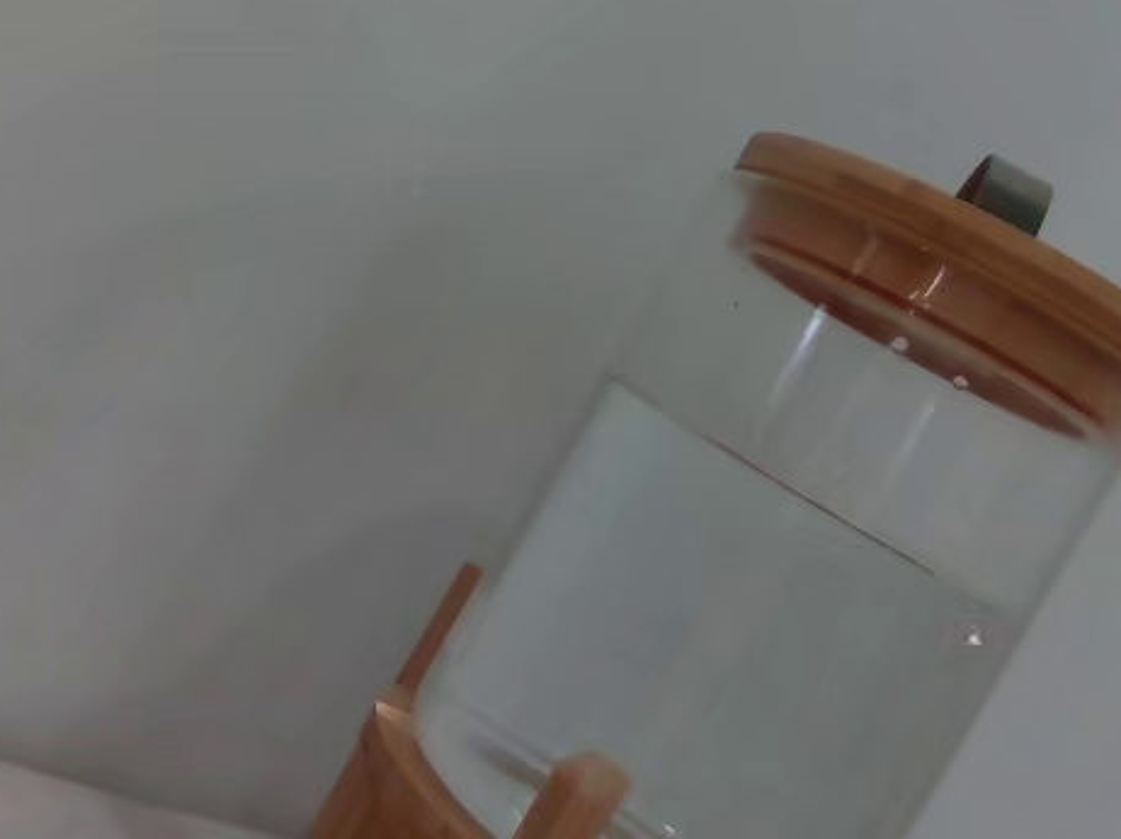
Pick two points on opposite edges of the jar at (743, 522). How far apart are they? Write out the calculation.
Physical size ≈ 13.3 cm
Endpoints: (585, 428), (997, 675)
Apparent size = √((997 - 585)² + (675 - 428)²) = 480 px
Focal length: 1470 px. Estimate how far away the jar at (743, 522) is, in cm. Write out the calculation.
Depth = focal length · physical size / apparent size = 1470 · 13.3 / 480 = 40.7 cm
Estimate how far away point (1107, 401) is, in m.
0.403
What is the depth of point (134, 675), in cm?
54.7
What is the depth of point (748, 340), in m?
0.418
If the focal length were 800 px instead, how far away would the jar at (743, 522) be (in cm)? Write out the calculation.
Depth = focal length · physical size / apparent size = 800 · 13.3 / 480 = 22.2 cm
